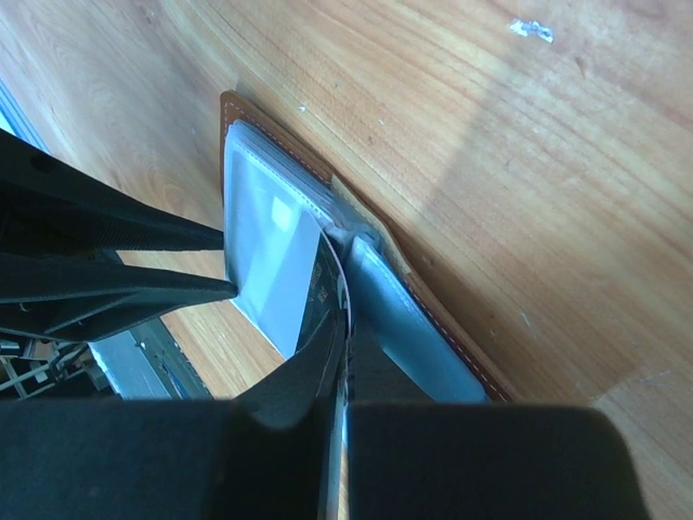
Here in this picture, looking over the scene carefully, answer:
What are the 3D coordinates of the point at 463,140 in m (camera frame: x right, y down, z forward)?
(0.028, -0.029, 0.110)

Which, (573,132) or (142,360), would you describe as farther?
(142,360)

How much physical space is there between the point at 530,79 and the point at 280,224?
9.6cm

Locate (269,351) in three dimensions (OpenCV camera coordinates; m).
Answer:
(-0.041, 0.049, 0.254)

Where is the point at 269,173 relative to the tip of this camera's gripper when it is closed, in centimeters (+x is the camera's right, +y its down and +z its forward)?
(-2.7, -4.7, 0.7)

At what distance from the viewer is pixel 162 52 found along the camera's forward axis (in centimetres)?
21.1

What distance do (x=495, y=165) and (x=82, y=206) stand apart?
0.521ft

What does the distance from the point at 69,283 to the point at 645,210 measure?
0.18 metres

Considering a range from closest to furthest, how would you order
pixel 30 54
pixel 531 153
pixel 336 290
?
pixel 531 153, pixel 336 290, pixel 30 54

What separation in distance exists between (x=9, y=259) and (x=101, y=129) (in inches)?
7.74

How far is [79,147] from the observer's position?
39.5 centimetres

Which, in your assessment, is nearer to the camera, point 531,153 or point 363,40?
point 531,153

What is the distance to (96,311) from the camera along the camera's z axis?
195mm

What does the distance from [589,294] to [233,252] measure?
0.14m

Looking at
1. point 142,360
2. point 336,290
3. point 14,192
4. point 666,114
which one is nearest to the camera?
point 666,114

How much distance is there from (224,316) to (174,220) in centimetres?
10.2

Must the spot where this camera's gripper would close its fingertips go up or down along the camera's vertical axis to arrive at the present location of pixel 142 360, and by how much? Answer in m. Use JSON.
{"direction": "down", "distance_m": 0.096}

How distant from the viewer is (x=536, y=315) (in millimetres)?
113

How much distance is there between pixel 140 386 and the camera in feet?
2.08

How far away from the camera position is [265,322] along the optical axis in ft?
0.66

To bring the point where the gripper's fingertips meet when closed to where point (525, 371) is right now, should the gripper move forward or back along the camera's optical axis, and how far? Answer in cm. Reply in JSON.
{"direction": "back", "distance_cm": 2.7}

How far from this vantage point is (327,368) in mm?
94

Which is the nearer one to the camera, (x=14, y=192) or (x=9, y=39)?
(x=14, y=192)

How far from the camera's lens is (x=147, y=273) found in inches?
7.43

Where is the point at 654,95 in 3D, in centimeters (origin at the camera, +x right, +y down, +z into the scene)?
(5.3, -2.8, 7.7)

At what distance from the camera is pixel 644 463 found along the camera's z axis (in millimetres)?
106

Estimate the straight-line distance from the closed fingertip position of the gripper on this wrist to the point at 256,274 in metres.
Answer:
0.06
